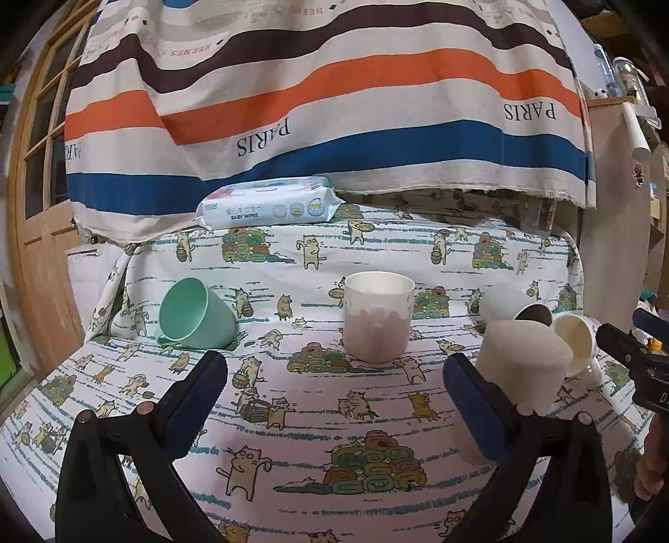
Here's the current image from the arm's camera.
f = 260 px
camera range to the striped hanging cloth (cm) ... 34.5
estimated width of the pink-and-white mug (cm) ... 7.6
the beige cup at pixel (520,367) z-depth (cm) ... 11.6
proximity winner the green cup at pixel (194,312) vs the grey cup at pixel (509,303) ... grey cup
